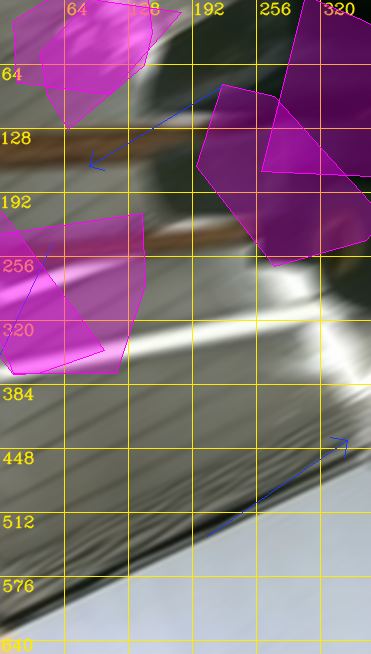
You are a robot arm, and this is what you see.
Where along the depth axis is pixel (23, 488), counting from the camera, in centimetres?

Its depth is about 27.0cm.

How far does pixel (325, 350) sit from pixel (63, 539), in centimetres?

My estimate is 10.6cm.

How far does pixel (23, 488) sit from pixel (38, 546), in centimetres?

About 1.9cm.

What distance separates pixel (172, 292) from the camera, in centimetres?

Approximately 24.5cm.

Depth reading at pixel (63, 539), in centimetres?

Roughly 26.7cm from the viewpoint.

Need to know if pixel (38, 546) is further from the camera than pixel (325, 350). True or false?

true

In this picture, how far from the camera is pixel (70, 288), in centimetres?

Somewhere near 25.6cm.

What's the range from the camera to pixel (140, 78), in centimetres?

I'd estimate 24.0cm.

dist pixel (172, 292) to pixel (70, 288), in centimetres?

3.5cm or so.

